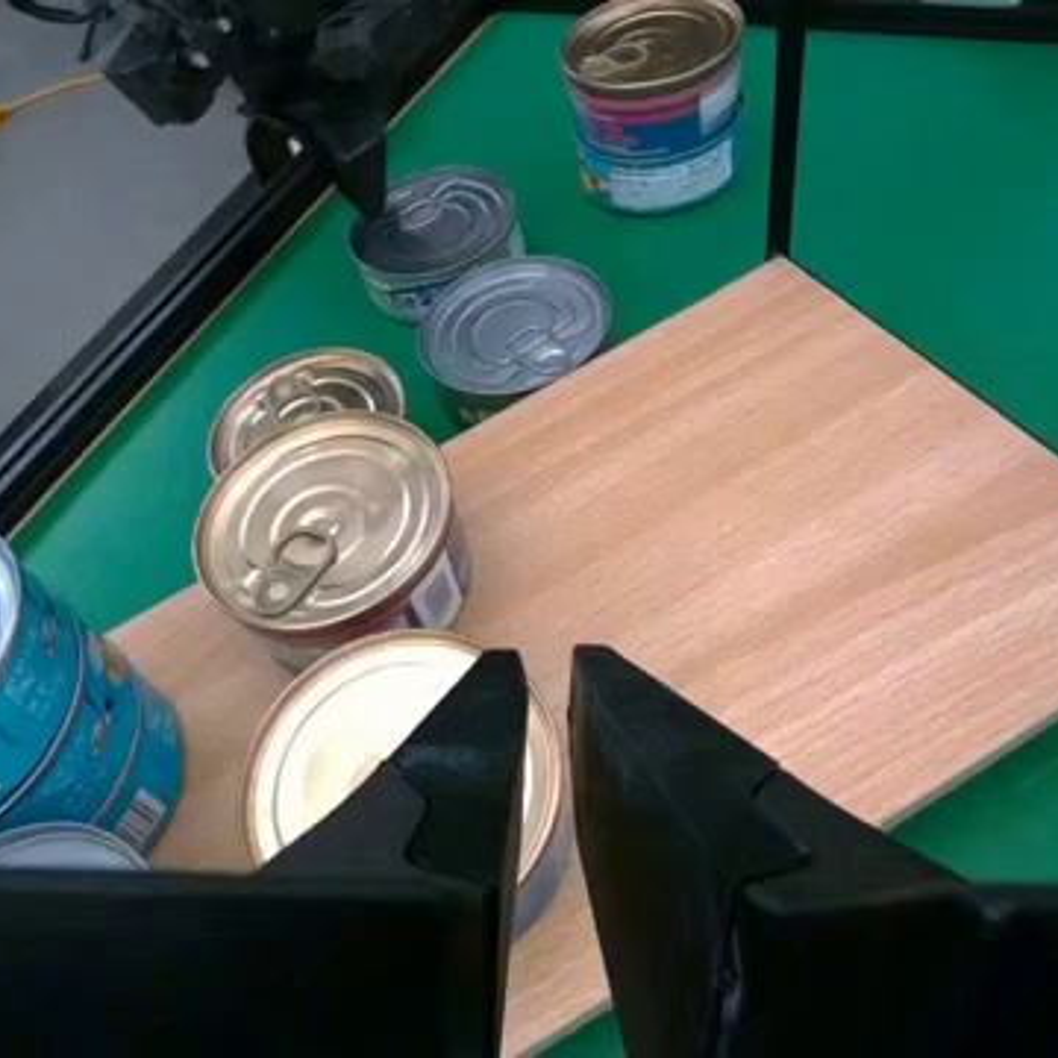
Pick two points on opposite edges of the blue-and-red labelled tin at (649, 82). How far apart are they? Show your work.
True size ~ 7.7 cm
Endpoints: (568, 82), (739, 82)
Size in pixels = 739 - 568 = 171 px
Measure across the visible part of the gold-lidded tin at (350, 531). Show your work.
True size ~ 8.1 cm
Endpoints: (197, 575), (452, 502)
Size in pixels = sqrt((452 - 197)**2 + (575 - 502)**2) = 265 px
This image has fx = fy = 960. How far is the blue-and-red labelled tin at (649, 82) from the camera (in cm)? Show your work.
Distance from the camera = focal length * true size / size in pixels = 960 * 7.7 / 171 = 43.2 cm
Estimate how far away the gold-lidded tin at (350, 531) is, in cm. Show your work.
Distance from the camera = focal length * true size / size in pixels = 960 * 8.1 / 265 = 29.3 cm
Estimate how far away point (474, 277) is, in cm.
43.9
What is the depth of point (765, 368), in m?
0.348
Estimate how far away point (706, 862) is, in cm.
6.1
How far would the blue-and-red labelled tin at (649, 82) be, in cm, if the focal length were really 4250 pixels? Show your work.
Distance from the camera = focal length * true size / size in pixels = 4250 * 7.7 / 171 = 191.4 cm
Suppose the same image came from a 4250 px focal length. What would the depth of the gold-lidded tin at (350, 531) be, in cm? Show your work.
Distance from the camera = focal length * true size / size in pixels = 4250 * 8.1 / 265 = 129.9 cm
